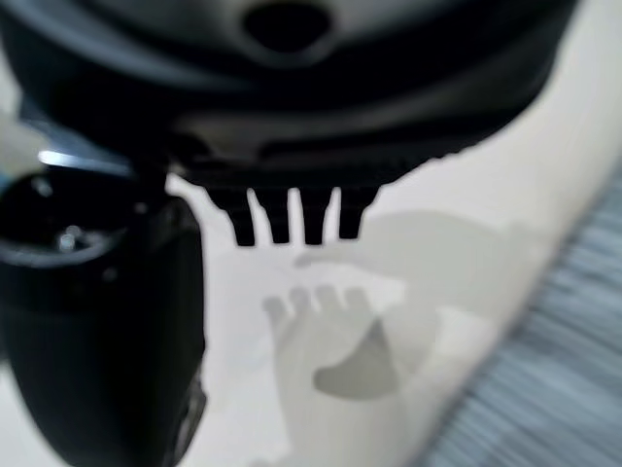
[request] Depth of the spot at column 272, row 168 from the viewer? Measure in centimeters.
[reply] 7.3cm
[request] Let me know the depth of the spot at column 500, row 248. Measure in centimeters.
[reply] 30.0cm
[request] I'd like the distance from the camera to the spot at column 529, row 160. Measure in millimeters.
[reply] 304mm
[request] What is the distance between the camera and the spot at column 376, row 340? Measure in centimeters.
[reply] 23.7cm
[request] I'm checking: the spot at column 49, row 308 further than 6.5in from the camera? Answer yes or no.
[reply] no
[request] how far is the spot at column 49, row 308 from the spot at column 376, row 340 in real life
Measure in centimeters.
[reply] 21.0cm
